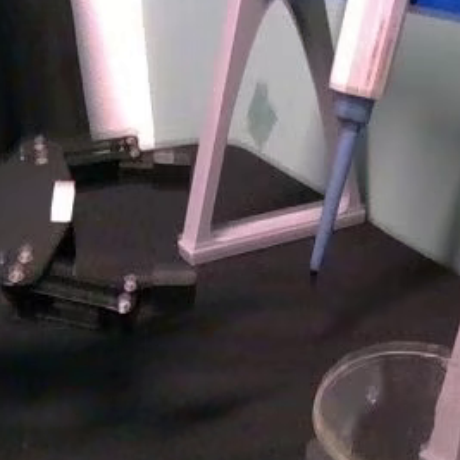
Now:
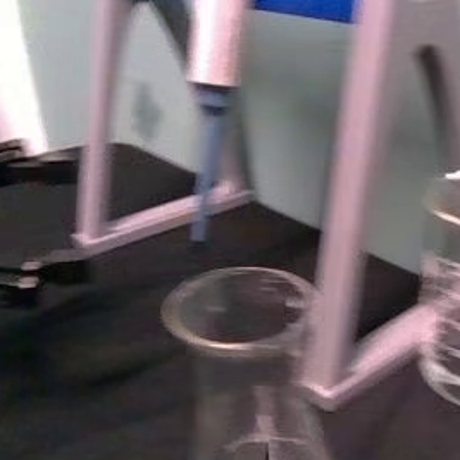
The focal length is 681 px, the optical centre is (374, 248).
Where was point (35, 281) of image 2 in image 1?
[132, 304]
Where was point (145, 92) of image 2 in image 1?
[263, 92]
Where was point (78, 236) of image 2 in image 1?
[182, 244]
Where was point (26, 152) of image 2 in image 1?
[137, 149]
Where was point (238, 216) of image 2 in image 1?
[355, 238]
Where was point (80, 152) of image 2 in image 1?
[194, 154]
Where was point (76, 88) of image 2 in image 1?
[192, 82]
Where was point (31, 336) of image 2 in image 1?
[121, 350]
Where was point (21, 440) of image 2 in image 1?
out of view
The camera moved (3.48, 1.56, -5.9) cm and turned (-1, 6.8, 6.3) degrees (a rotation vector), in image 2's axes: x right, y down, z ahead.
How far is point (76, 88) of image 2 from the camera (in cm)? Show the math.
Match in image 1: (192, 82)
Lens distortion: small
Without the rotation = (192, 82) rotated by (1, -6.8, -6.3) degrees = (82, 89)
Parallax in x = 82 − 76 = 6 px, too small to triangulate
Estimated depth ≈ 89.3 cm
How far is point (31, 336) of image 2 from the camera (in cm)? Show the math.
Match in image 1: (121, 350)
Lens distortion: small
Without the rotation = (121, 350) rotated by (1, -6.8, -6.3) degrees = (38, 376)
Parallax in y = 376 − 336 = 40 px
Pixels from centre = 376 − 248 = 128 px
Depth = (focal length × move down − pixels from centre × move ahead) ÷ parallax = (681 × 1.56 − 128 × (-5.9)) ÷ 40 = (1062.36 − (-755.2)) ÷ 40 = 1817.56 ÷ 40 = 45.4 cm
